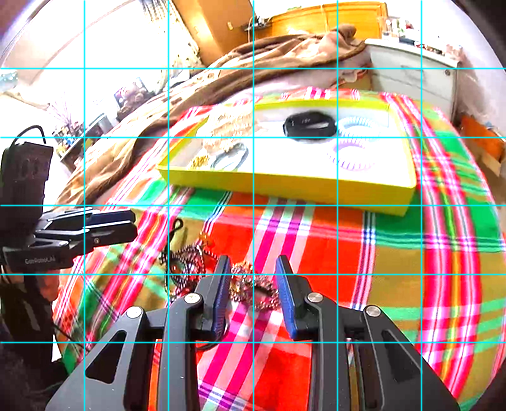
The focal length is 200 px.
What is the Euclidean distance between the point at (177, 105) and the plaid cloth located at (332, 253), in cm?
63.8 centimetres.

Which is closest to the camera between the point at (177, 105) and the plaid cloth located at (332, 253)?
The plaid cloth located at (332, 253).

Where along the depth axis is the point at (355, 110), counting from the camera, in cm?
19.8 centimetres.

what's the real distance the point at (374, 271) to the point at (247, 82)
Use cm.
61.0 centimetres.

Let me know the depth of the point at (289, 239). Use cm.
14.6 centimetres.

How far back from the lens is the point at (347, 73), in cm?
57.8 centimetres.

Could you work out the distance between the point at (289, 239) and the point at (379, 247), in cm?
6.9 centimetres.

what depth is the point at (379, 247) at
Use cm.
11.6 centimetres.

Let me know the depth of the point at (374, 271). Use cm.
10.8 centimetres.

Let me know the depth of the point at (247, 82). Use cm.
51.2 centimetres.

